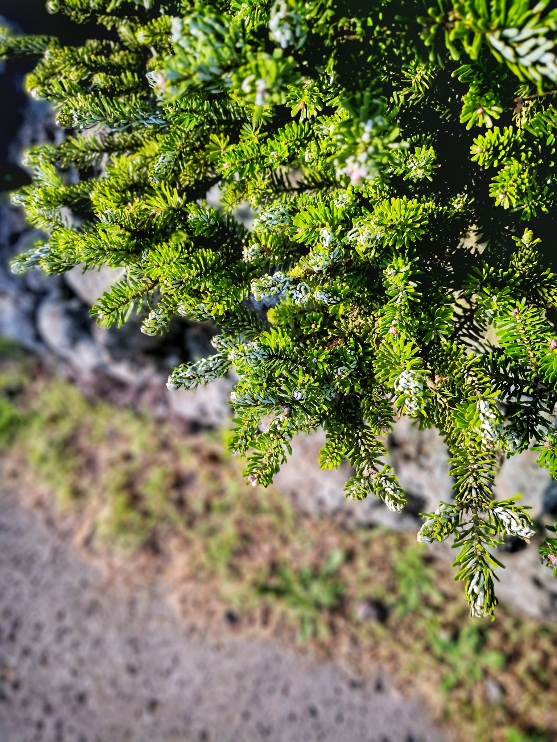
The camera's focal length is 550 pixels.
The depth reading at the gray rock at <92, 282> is 111 cm.
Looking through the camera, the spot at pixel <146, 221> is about 53 cm away.
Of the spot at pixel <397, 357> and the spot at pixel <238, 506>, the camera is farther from the spot at pixel <238, 506>.
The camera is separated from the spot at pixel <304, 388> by 50 cm.
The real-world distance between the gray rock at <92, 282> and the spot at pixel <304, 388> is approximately 75 cm.
